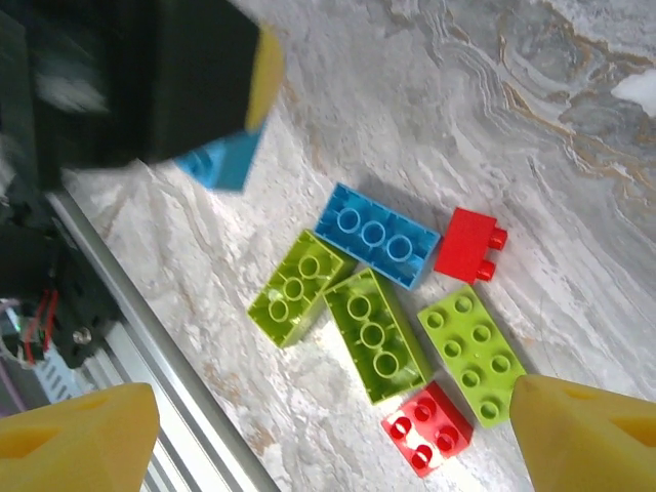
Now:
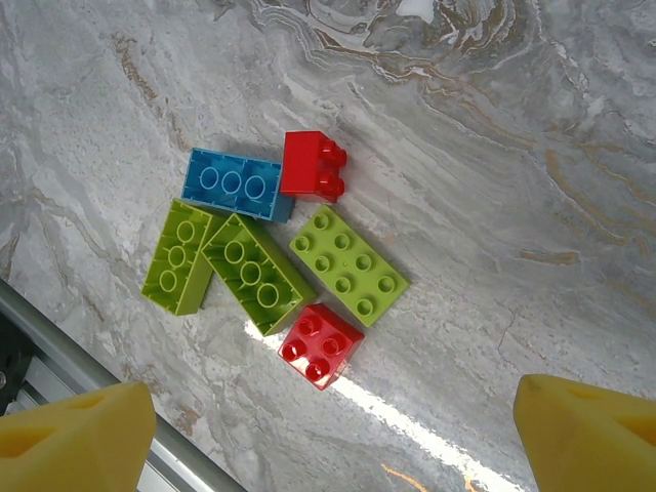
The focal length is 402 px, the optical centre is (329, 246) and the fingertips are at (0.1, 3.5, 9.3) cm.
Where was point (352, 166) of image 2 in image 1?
[509, 251]
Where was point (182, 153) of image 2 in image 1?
[315, 173]
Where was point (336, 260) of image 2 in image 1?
[467, 349]
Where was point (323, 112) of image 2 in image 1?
[489, 180]
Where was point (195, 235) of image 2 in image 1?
[318, 273]
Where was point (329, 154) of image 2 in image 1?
[498, 244]
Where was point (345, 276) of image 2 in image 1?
[475, 370]
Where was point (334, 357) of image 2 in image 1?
[445, 452]
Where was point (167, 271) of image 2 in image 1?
[279, 300]
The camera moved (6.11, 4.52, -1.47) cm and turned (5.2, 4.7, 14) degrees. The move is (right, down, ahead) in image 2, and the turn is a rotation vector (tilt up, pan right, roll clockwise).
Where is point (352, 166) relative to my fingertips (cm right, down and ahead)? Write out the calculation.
In image 1: (509, 251)
Lens distortion: small
Corrected for the turn = (509, 251) rotated by (-5.2, -4.7, -14) degrees = (471, 248)
Disparity in x = 471 − 352 = 119 px
Pixels from centre = 471 − 329 = 142 px
Depth = (focal length × move right − pixels from centre × move ahead) / disparity = (402 × 6.11 − 142 × (-1.47)) / 119 = (2456.22 − (-208.74)) / 119 = 2664.96 / 119 = 22.4 cm
Right of the camera = (x − centre x) × depth / focal length = (352 − 329) × 22.4 / 402 = 1.3 cm
Down from the camera = (y − centre y) × depth / focal length = (166 − 246) × 22.4 / 402 = -4.5 cm
Offset = (right, down, depth) − fingertips = (1.3, -4.5, 22.4) − (0.1, 3.5, 9.3) = (1.2, -8.0, 13.1) cm
Between the fingers? no
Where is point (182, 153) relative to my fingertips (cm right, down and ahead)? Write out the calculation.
In image 1: (315, 173)
Lens distortion: small
Corrected for the turn = (315, 173) rotated by (-5.2, -4.7, -14) degrees = (270, 219)
Disparity in x = 270 − 182 = 88 px
Pixels from centre = 270 − 329 = -59 px
Depth = (focal length × move right − pixels from centre × move ahead) / disparity = (402 × 6.11 − (-59) × (-1.47)) / 88 = (2456.22 − 86.73) / 88 = 2369.49 / 88 = 26.9 cm
Right of the camera = (x − centre x) × depth / focal length = (182 − 329) × 26.9 / 402 = -9.8 cm
Down from the camera = (y − centre y) × depth / focal length = (153 − 246) × 26.9 / 402 = -6.2 cm
Offset = (right, down, depth) − fingertips = (-9.8, -6.2, 26.9) − (0.1, 3.5, 9.3) = (-9.9, -9.7, 17.6) cm
Between the fingers? no
